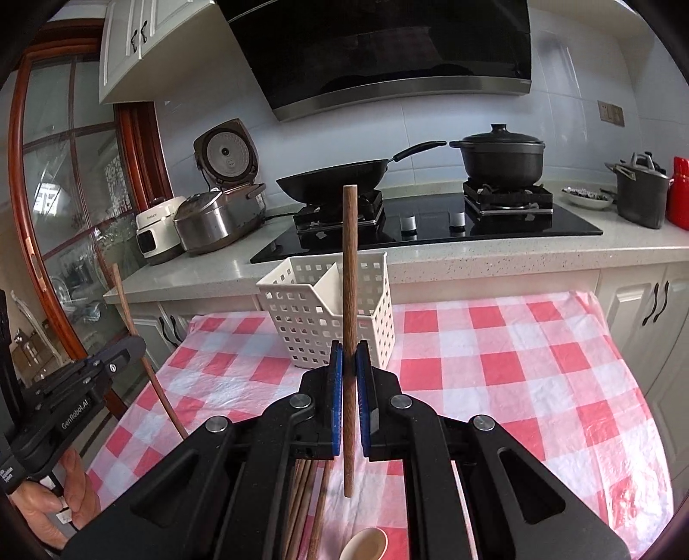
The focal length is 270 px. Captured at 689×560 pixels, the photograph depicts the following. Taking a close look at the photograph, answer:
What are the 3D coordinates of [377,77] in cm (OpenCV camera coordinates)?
(9.8, -64.8, 64.2)

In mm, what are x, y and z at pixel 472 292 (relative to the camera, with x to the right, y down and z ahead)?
(222, 14, 433)

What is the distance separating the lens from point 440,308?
1.458ft

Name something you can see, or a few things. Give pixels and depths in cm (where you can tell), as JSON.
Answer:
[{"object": "desk", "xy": [538, 387], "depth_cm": 24.9}, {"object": "pale spoon", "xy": [366, 545]}]

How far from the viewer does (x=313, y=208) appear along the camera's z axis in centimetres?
67.1

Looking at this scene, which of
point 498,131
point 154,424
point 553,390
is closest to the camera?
point 553,390

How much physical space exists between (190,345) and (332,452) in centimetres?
54.9

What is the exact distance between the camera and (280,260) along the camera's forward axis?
0.550m

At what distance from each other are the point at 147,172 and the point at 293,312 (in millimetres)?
1357

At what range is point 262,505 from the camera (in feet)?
0.122

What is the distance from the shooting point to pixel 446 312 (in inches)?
16.95

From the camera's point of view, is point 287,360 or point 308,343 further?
point 287,360

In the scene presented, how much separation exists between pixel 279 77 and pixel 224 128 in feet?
0.944

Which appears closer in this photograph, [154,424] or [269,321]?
[154,424]

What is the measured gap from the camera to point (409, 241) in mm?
478

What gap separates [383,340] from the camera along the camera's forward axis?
328 millimetres

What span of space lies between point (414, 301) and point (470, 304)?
0.101 metres

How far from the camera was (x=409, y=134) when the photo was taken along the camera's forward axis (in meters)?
0.819
